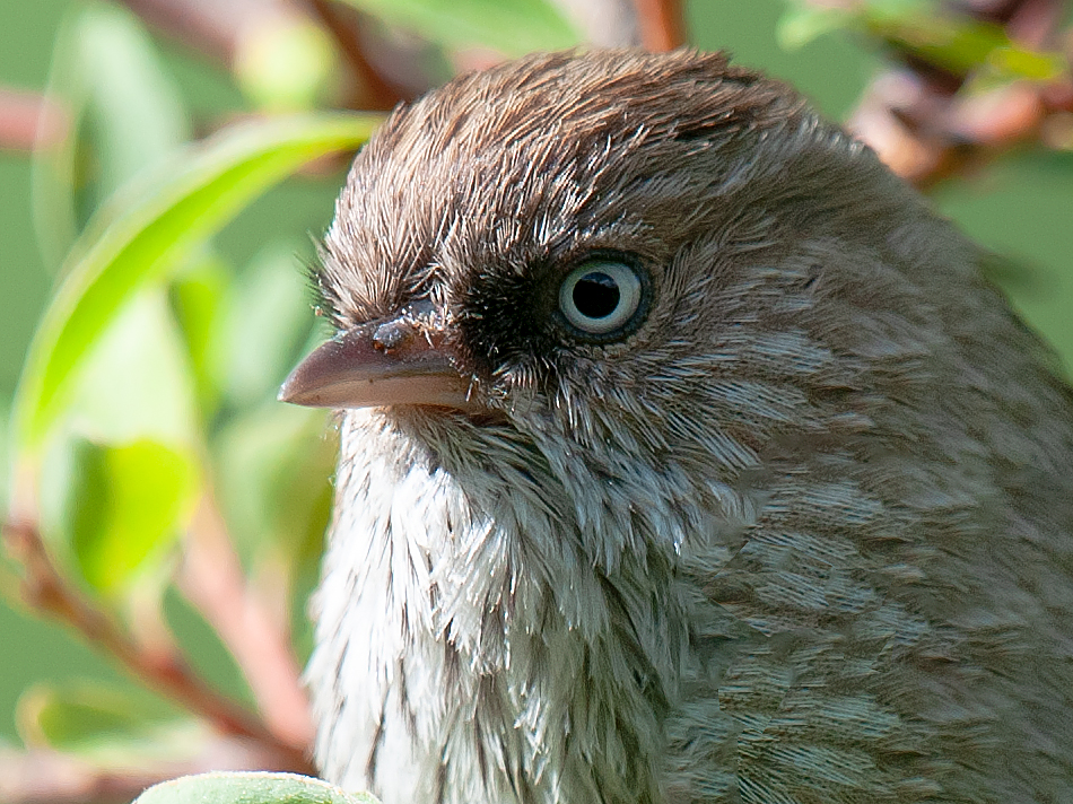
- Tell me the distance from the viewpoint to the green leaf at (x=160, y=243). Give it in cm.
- From where the picture was taken, the green leaf at (x=160, y=243) is about 10.6 cm away.
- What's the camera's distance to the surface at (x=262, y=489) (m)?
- The surface at (x=262, y=489) sits 0.127 m from the camera.
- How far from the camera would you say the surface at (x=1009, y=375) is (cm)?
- The z-distance from the camera to the surface at (x=1009, y=375) is 10.9 cm.
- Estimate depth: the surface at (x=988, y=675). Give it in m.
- The distance from the camera to the surface at (x=988, y=675) is 0.101 m.
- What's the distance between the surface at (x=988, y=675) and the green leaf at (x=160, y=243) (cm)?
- From the surface at (x=988, y=675) to the green leaf at (x=160, y=243) it is 4.7 cm.
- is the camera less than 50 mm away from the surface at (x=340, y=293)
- No.
